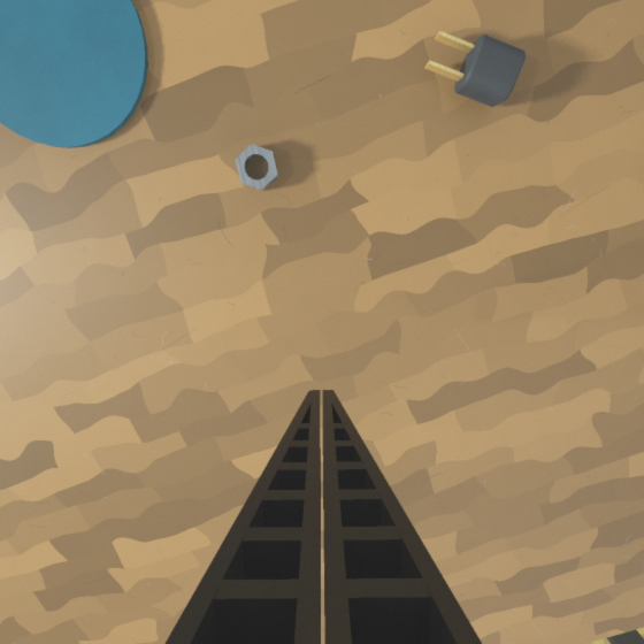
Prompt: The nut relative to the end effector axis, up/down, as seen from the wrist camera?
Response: 9.1 cm up

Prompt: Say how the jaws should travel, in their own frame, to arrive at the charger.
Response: 7.5 cm right / 12.8 cm up / 9.0 cm forward

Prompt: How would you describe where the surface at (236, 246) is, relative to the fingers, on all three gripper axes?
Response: 4.7 cm left / 4.6 cm up / 11.1 cm forward

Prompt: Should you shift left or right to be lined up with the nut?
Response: left

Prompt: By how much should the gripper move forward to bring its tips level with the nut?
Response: 10.0 cm

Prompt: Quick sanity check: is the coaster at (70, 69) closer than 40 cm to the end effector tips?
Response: yes

